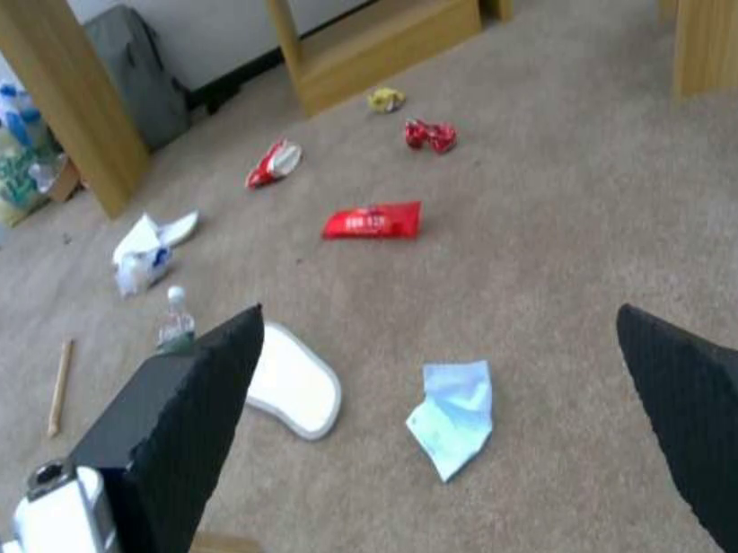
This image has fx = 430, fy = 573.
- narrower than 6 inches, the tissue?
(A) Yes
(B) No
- A
